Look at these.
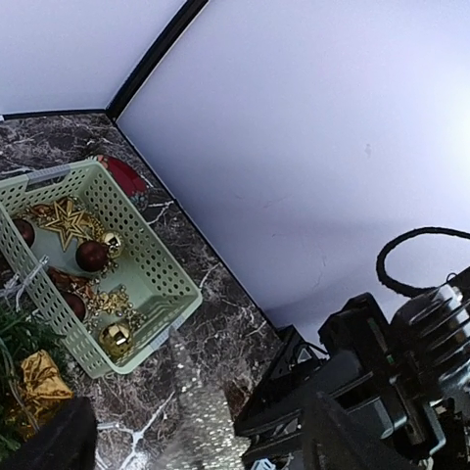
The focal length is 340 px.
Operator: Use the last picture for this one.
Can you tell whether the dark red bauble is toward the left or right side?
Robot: left
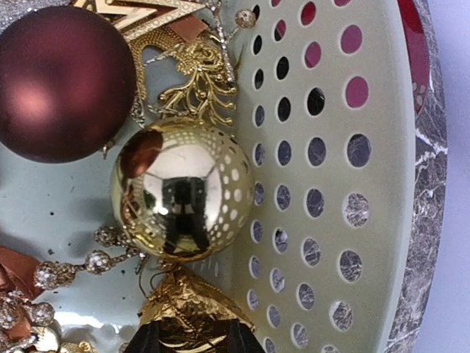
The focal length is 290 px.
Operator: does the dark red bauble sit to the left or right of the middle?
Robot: left
